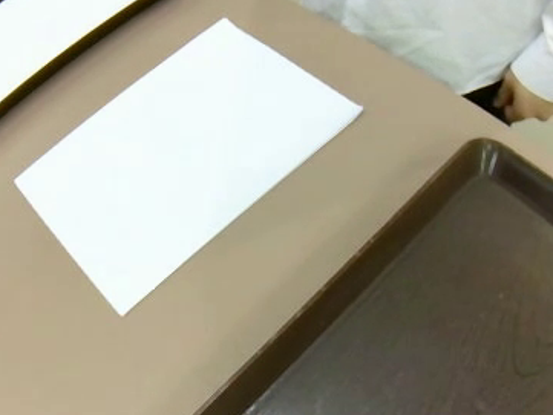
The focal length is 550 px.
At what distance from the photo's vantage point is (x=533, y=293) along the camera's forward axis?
0.413m

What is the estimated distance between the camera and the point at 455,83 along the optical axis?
0.679 m

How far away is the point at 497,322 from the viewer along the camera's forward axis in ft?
1.327

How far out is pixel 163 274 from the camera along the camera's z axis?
46.1cm

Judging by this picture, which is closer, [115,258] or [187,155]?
[115,258]

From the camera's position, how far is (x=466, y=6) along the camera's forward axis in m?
0.583

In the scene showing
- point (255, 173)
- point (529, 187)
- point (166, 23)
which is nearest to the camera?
point (529, 187)

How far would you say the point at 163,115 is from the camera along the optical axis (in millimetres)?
555

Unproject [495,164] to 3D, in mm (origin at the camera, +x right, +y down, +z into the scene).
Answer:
(194, -42, 467)

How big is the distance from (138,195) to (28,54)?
0.294 metres

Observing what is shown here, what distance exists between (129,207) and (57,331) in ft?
0.431

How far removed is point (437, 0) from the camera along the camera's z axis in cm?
58.9

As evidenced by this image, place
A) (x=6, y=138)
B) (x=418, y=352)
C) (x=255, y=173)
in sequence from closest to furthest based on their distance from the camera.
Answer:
(x=418, y=352)
(x=255, y=173)
(x=6, y=138)

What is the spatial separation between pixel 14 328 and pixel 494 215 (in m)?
0.435

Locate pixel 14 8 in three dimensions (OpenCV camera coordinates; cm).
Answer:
(-37.0, -29.6, 69.9)

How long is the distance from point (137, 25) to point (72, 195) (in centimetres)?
24.6

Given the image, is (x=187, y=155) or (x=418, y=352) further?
(x=187, y=155)

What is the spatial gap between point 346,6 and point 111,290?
45.3cm

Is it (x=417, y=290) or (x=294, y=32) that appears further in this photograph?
(x=294, y=32)

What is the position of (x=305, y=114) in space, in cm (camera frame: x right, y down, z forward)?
(2.8, -9.2, 53.6)

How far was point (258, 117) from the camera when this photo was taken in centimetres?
53.9

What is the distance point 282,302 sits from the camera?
0.438m

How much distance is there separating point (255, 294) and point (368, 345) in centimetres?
10.1
